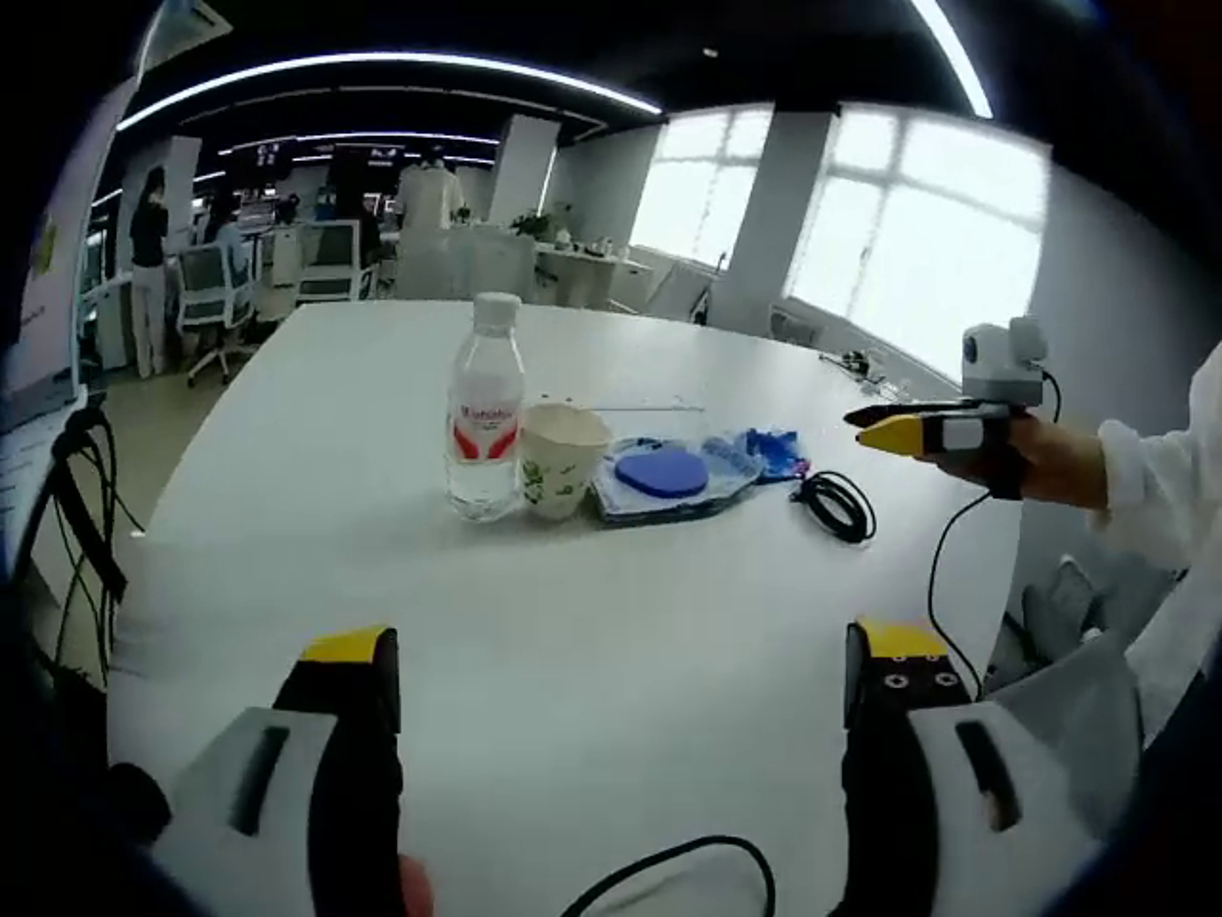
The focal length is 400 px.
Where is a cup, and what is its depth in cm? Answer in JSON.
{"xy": [562, 444], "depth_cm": 29.4}
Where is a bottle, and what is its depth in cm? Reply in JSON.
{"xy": [489, 381], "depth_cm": 24.9}
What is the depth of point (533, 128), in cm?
432.6
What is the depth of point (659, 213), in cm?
393.1
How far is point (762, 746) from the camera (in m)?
0.193
